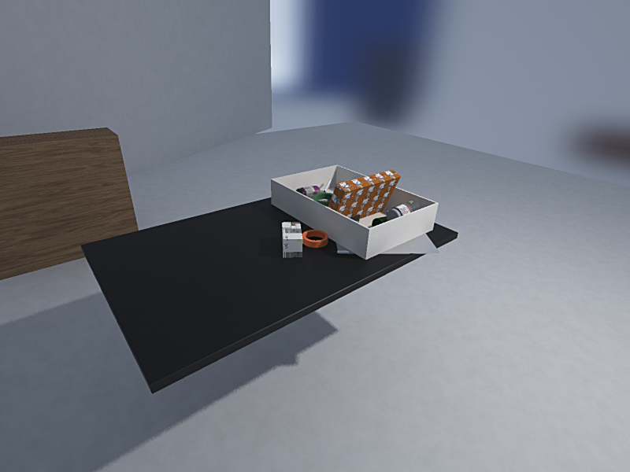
**Which of these is closer to the viewer: the point at 415,221 or the point at 331,175?**
The point at 415,221.

**Distance of the point at 353,218 from the lens?**
147 centimeters.

**The box seen at 291,240 — depth?**
121 centimeters.

**In this picture, how far from the camera is the point at 406,304?**
215 centimeters.

**How far back from the lens is the point at 355,226?**
125 centimeters.

**Distance of the point at 494,292 from camera < 100 centimeters?**
No.

**How far back from the lens is the point at 309,181?**
175 centimeters.

**Please determine how far apart the point at 355,226 and the box seen at 291,240 are.**
23 centimeters.

